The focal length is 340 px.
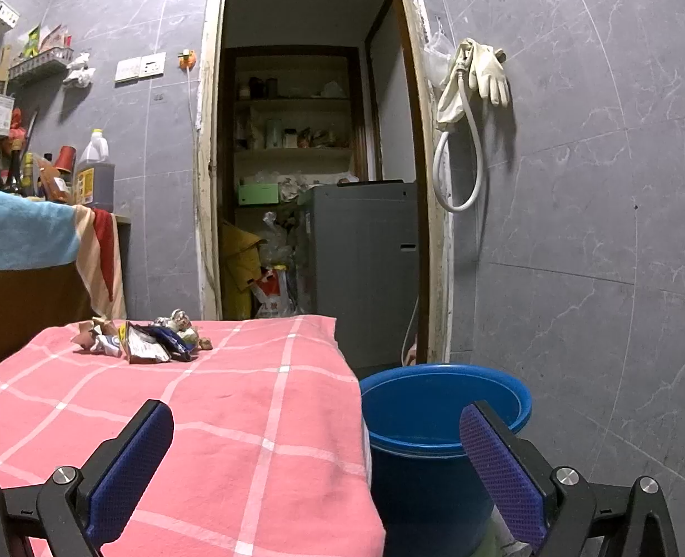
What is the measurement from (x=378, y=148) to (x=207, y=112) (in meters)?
1.404

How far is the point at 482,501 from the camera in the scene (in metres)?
0.351

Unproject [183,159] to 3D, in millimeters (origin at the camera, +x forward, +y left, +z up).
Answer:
(867, 448, 352)

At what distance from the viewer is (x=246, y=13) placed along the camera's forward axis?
160.3 cm

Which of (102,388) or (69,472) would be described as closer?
(69,472)

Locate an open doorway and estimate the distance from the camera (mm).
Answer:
(310, 154), 2193 mm

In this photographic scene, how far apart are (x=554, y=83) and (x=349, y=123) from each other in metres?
1.780

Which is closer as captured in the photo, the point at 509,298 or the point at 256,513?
the point at 256,513

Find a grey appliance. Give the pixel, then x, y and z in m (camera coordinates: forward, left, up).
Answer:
[361, 265], at (1.377, -0.078, 0.053)

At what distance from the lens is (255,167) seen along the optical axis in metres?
2.105

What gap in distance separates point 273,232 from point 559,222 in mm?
1547

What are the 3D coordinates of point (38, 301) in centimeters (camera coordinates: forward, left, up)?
(41.3, 51.9, -2.8)

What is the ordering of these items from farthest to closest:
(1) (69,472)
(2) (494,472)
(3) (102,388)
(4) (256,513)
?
(3) (102,388)
(4) (256,513)
(2) (494,472)
(1) (69,472)

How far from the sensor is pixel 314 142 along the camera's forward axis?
7.165 feet

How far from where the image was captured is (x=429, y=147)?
3.390 ft

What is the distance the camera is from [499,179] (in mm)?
897

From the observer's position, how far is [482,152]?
0.960 m

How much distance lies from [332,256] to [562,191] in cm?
89.0

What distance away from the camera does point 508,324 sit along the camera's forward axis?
89.8cm
